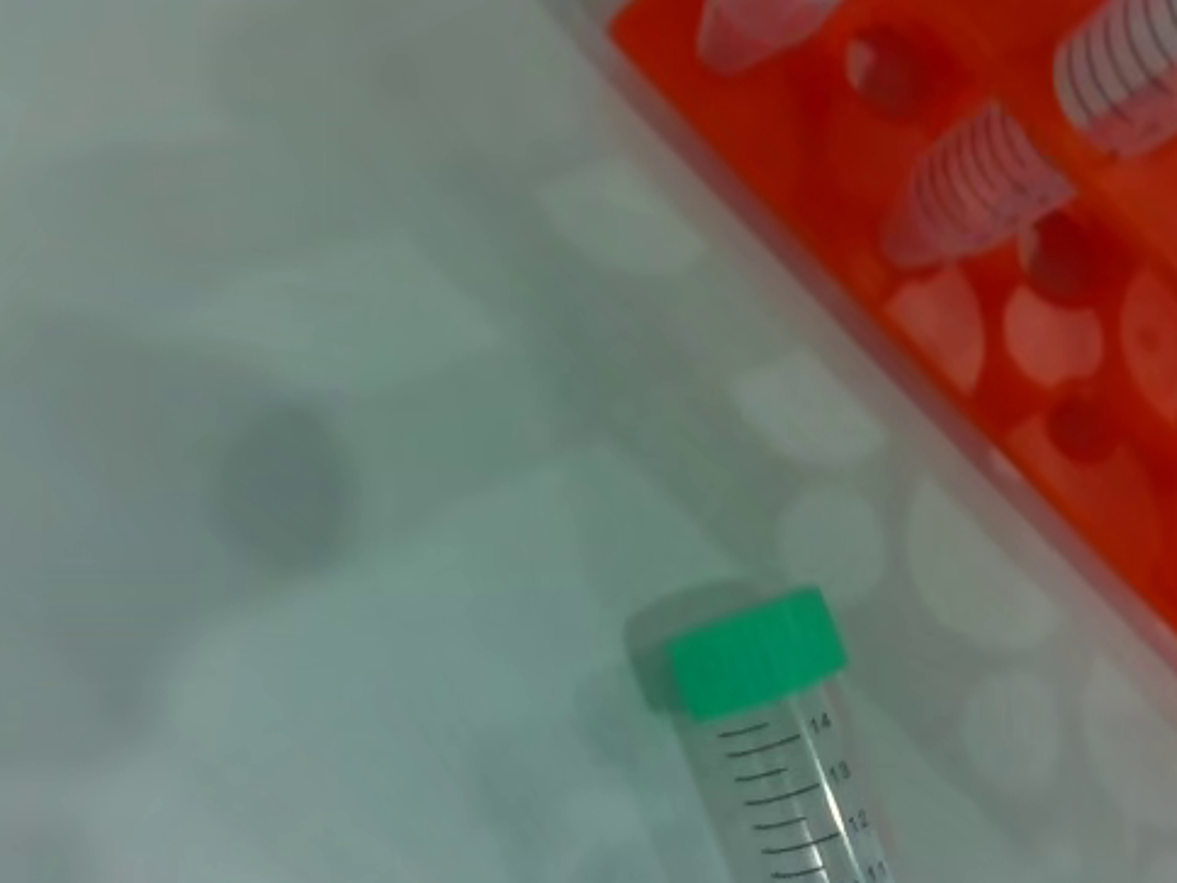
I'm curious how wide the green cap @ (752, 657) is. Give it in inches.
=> 0.5 in
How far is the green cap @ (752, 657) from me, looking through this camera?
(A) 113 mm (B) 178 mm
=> (B)
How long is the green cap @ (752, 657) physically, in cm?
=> 2.1 cm
